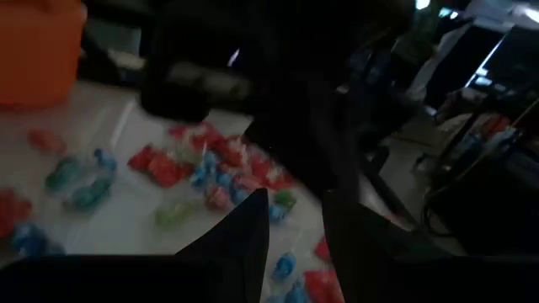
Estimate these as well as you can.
To be level with the candy located at (285, 266), the gripper must still advance 14.2 centimeters.
To be level with the small orange bucket located at (42, 23), the gripper must still advance 25.6 centimeters.
According to the wrist camera, the candy located at (285, 266) sits relative to the claw's center line at 16.7 centimeters down.
To line the gripper up with the small orange bucket located at (42, 23), it needs to move 28.1 centimeters left.
